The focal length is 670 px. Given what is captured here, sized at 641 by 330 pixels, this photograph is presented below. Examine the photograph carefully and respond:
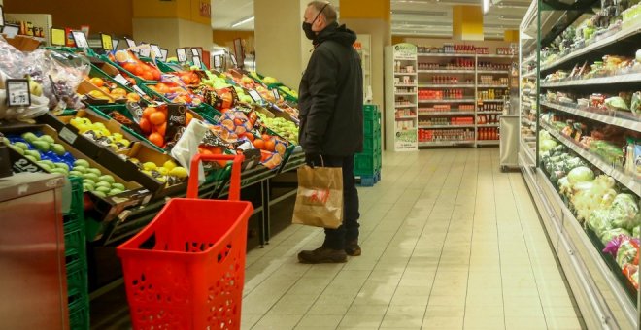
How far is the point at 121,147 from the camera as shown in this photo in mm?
3781

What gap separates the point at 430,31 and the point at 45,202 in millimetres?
28770

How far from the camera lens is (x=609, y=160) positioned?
12.5 ft

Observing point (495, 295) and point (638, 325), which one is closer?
point (638, 325)

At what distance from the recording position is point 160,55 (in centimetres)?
663

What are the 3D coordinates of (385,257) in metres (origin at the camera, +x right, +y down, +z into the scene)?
(0.48, 0.69, 4.94)

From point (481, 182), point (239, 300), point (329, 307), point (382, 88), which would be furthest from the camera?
point (382, 88)

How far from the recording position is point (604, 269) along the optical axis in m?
3.00

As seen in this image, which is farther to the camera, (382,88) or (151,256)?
(382,88)

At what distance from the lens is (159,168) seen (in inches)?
152

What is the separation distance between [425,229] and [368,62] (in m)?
7.61

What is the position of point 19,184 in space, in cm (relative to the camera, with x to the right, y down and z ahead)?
(-92, 6, 205)

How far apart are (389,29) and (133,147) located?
1200cm

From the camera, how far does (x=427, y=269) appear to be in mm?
4594

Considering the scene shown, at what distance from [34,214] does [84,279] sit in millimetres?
694

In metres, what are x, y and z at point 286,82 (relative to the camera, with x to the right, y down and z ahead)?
(-0.42, -0.99, 8.03)

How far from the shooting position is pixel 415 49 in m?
14.3

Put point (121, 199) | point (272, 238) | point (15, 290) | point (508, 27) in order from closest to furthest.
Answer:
point (15, 290), point (121, 199), point (272, 238), point (508, 27)

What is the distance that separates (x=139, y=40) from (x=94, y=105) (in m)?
8.92

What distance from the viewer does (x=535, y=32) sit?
28.4 feet

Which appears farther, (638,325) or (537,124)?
(537,124)

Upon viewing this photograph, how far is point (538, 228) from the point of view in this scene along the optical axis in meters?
5.85

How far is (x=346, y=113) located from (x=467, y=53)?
11.1 m
